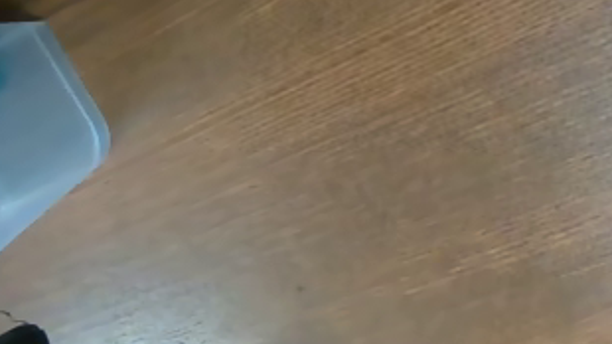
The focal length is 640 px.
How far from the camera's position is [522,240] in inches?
10.68

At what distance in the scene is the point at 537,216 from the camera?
0.265 metres

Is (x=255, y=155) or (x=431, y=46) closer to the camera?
(x=431, y=46)

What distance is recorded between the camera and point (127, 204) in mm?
320

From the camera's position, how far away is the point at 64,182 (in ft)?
1.005

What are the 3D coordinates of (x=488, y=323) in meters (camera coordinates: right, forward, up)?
(0.084, 0.291, -0.068)

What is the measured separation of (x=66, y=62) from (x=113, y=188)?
64 millimetres

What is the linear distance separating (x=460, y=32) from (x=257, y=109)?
9.4 cm

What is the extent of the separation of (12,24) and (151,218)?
10.7cm

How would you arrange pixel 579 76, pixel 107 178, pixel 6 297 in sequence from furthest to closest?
pixel 6 297, pixel 107 178, pixel 579 76

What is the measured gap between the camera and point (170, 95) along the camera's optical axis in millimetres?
291

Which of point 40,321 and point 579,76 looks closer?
point 579,76

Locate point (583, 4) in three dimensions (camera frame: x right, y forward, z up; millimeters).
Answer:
(105, 229, 63)

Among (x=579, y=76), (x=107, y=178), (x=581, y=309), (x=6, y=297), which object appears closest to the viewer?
(x=579, y=76)

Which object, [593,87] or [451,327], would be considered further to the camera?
[451,327]

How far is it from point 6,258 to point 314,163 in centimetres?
18.1

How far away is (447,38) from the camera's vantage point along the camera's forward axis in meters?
0.248

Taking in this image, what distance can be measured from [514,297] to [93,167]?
7.97 inches

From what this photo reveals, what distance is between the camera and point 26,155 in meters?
0.294

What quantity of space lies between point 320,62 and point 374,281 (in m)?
0.105

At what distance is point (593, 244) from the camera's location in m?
0.263

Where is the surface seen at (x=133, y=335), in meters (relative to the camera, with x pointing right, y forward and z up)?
(-0.089, 0.350, -0.084)

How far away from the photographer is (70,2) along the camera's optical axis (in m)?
0.287
